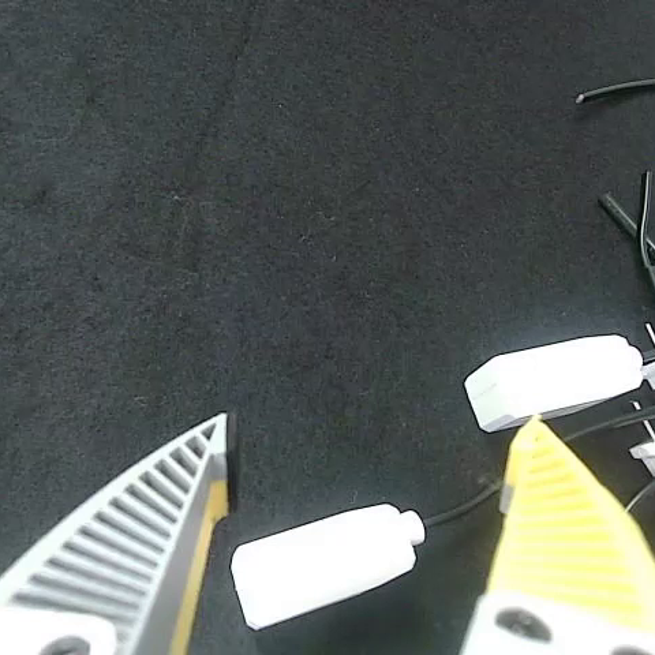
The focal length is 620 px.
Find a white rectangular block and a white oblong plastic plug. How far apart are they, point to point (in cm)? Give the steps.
White rectangular block: pixel (553, 380), depth ≈ 19.1 cm
White oblong plastic plug: pixel (322, 562), depth ≈ 16.3 cm
Gap in the image plane ≈ 8.6 cm
Depth gap = 19.1 − 16.3 = 2.8 cm
Straight-line distance = √(gap in the image plane² + depth gap²) = √(8.6² + 2.8²) = 9.0 cm
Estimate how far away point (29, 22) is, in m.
0.267
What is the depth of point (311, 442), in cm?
20.7
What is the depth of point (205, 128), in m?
0.253
